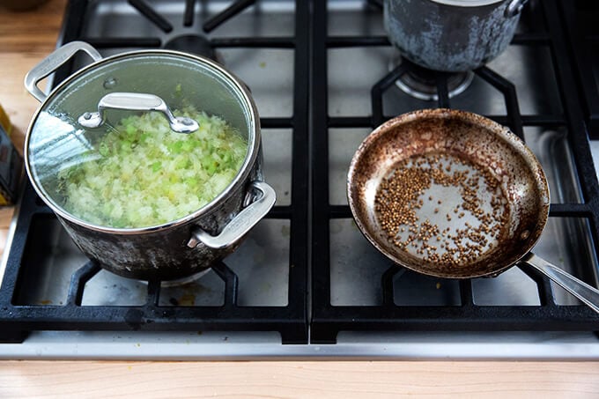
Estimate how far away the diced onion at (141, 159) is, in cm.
74.2
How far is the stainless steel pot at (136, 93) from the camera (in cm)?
73.8
